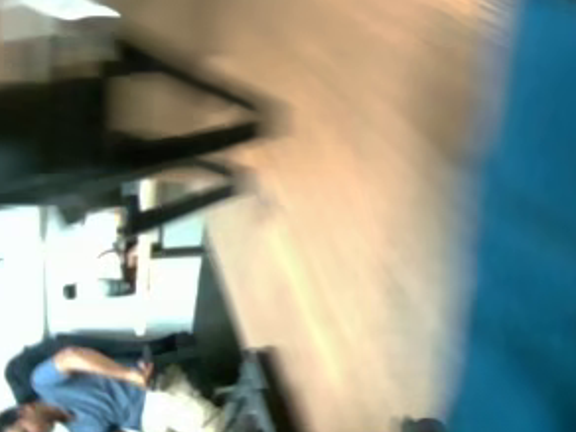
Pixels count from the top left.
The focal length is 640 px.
The photo places point <174, 342> at a depth of 115.0 inches.
The photo places point <34, 290> at a depth of 101.0 inches.
Weighing point <298, 330> against point <85, 403> for camera distance, the nearer is point <298, 330>.
Of point <391, 20> and point <113, 72>, the one sitting further away is point <391, 20>.
The camera is separated from point <4, 184> by 10.6 inches.
